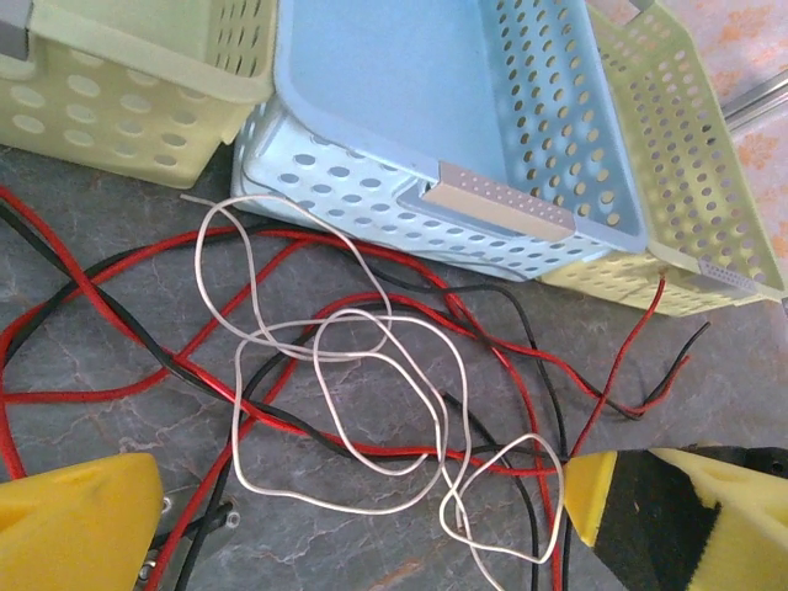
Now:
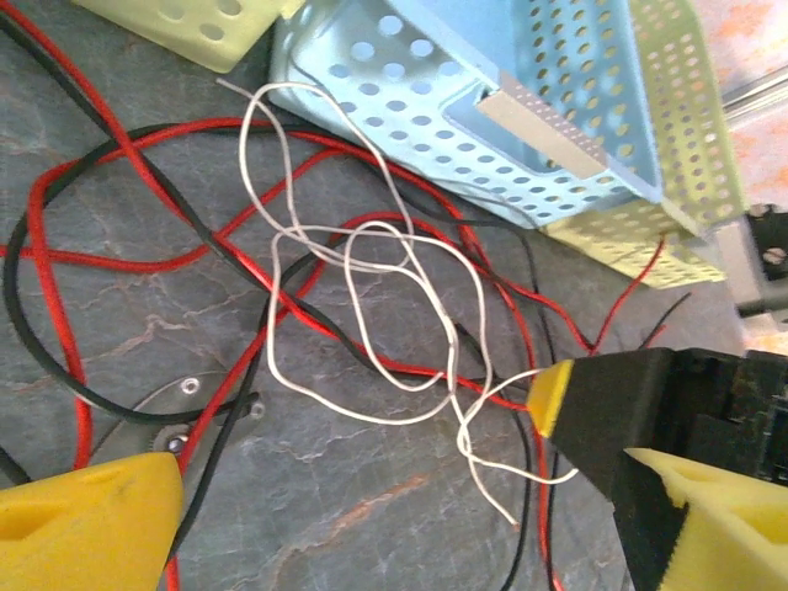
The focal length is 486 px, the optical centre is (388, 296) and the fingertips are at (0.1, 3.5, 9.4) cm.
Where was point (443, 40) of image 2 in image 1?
[371, 150]
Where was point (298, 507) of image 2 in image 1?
out of view
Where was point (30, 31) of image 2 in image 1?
out of view
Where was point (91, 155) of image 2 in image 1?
[56, 297]
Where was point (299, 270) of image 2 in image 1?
[272, 368]
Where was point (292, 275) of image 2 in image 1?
[264, 374]
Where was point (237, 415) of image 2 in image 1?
[205, 531]
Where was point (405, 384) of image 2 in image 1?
[390, 468]
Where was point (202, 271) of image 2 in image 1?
[173, 386]
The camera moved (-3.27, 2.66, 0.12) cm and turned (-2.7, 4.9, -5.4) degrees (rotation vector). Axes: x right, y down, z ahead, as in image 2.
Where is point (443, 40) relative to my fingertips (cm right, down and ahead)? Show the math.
Match in image 1: (371, 150)
Lens distortion: small
Corrected for the turn = (371, 150) rotated by (2.7, -4.9, 5.4) degrees = (344, 121)
Parallax in x = 344 - 443 = -99 px
Pixels from centre = 344 - 388 = -44 px
Depth = (focal length * move right - pixels from centre * move ahead) / parallax = (486 * (-3.27) - (-44) * 0.12) / (-99) = (-1589.22 - (-5.28)) / (-99) = -1583.94 / (-99) = 16.0 cm
Right of the camera = (x - centre x) * depth / focal length = (443 - 388) * 16.0 / 486 = 1.8 cm
Down from the camera = (y - centre y) * depth / focal length = (40 - 296) * 16.0 / 486 = -8.4 cm
From the fingertips = (right, down, depth) - fingertips = (1.8, -8.4, 16.0) - (0.1, 3.5, 9.4) = (1.7, -11.9, 6.6) cm
Between the fingers? no
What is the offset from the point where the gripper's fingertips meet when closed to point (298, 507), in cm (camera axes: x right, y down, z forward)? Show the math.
Match in image 1: out of view, so can't triangulate
Depth by eye ≈ 18.0 cm
Right of the camera = (x - centre x) * depth / focal length = (298 - 388) * 18.0 / 486 = -3.3 cm
Down from the camera = (y - centre y) * depth / focal length = (507 - 296) * 18.0 / 486 = 7.8 cm
From the fingertips = (right, down, depth) - fingertips = (-3.3, 7.8, 18.0) - (0.1, 3.5, 9.4) = (-3.4, 4.3, 8.6) cm
Between the fingers? no
